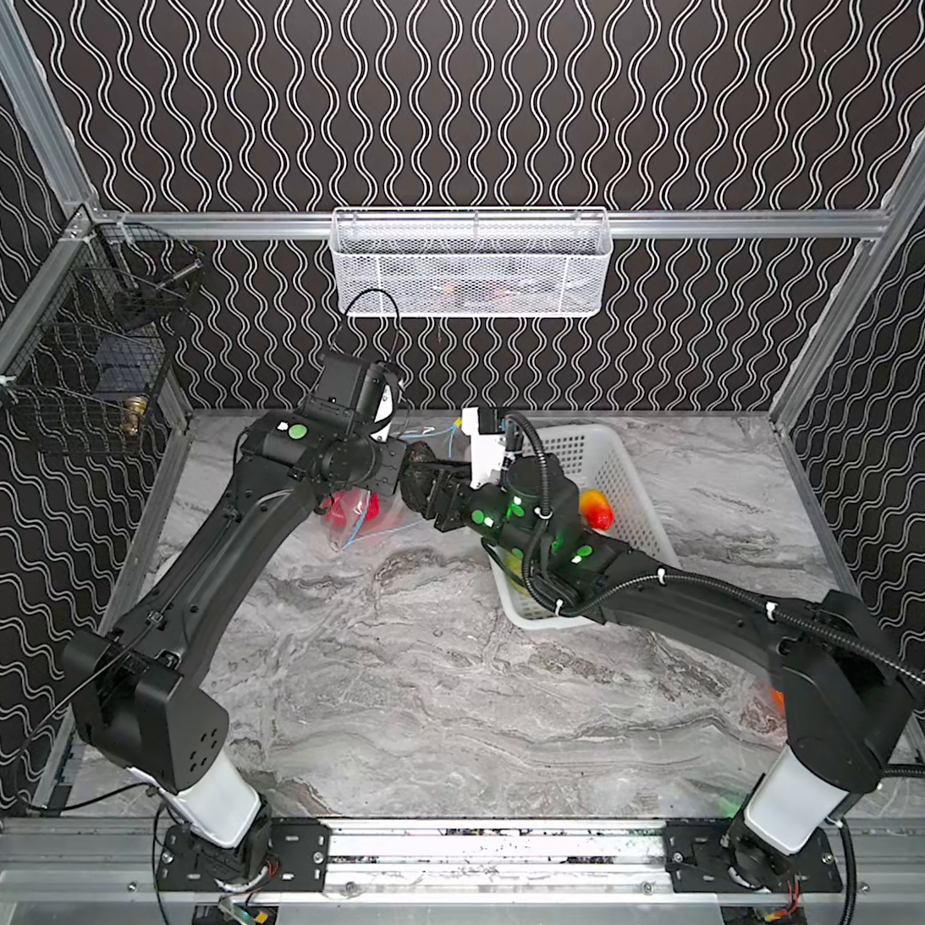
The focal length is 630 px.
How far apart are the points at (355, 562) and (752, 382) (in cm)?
82.7
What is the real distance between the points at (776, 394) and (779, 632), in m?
0.890
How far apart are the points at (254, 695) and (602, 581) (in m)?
0.548
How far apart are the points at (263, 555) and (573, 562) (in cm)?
30.1
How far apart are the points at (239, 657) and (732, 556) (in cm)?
78.6
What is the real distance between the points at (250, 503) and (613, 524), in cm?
68.9
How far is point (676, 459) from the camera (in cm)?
116.5
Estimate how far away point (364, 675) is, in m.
0.908
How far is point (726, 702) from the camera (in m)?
0.883
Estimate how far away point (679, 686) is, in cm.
89.5
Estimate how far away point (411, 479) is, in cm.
74.8
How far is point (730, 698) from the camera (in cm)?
88.3
